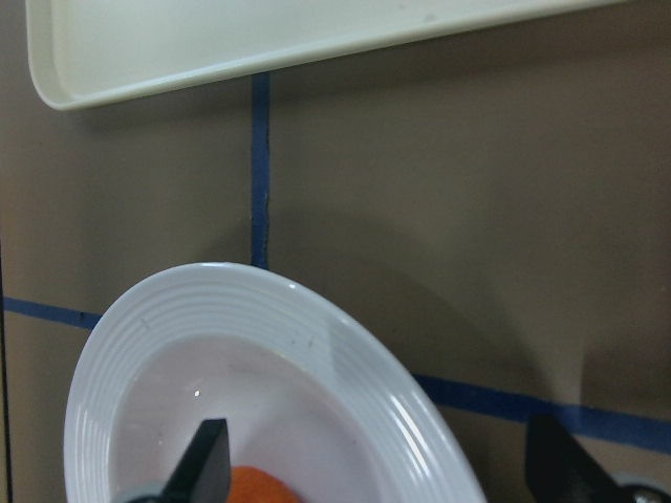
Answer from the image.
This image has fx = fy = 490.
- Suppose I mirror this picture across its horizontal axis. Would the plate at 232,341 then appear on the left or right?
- Left.
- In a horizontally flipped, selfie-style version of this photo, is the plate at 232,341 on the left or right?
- Right.
